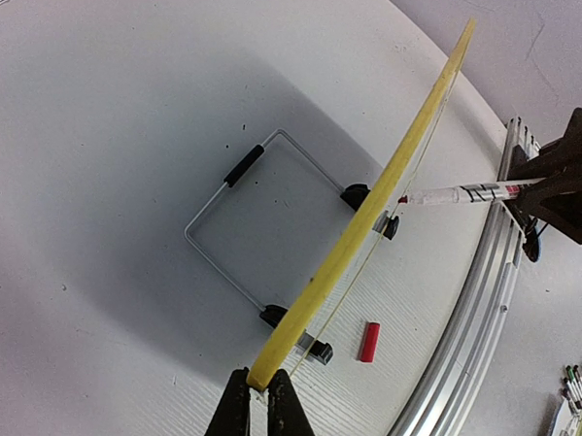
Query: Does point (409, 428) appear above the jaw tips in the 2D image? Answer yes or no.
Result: no
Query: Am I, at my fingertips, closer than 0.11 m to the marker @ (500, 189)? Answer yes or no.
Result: no
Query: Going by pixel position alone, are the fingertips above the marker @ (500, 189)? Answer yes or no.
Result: no
